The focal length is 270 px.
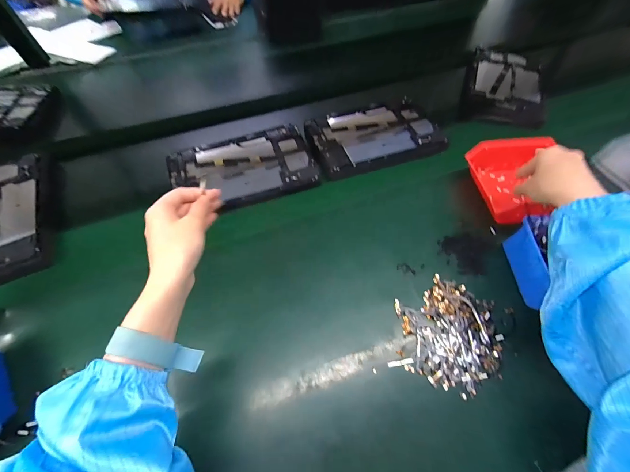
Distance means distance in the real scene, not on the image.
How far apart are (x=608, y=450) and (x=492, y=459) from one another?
0.339 feet

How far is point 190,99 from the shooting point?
3.507 feet

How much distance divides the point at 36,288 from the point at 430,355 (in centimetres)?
54.6

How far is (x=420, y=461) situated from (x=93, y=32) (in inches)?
45.30

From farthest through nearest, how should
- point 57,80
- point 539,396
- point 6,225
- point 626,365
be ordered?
point 57,80
point 6,225
point 539,396
point 626,365

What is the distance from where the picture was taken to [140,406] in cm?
18.9

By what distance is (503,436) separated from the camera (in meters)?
0.30

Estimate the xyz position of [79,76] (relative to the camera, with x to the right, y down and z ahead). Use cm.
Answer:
(-61.5, -41.7, 71.5)

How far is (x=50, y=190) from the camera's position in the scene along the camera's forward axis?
1.565ft

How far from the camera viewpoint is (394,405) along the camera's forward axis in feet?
1.03

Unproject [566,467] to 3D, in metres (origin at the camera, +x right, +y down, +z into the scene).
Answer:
(0.254, 0.233, 0.276)

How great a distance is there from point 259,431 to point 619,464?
1.088 feet

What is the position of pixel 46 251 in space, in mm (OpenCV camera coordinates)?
(-398, 23, 407)

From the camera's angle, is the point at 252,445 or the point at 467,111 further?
the point at 467,111

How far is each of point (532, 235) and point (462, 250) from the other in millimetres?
87

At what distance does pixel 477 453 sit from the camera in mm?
289

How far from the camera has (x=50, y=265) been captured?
0.41m

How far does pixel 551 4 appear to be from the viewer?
118.0 centimetres

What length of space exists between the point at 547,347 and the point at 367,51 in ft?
2.78

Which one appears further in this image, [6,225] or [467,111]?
[467,111]

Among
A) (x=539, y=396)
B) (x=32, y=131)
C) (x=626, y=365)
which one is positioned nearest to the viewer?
(x=626, y=365)

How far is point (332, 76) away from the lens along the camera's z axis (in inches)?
34.03

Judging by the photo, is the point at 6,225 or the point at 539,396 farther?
the point at 6,225
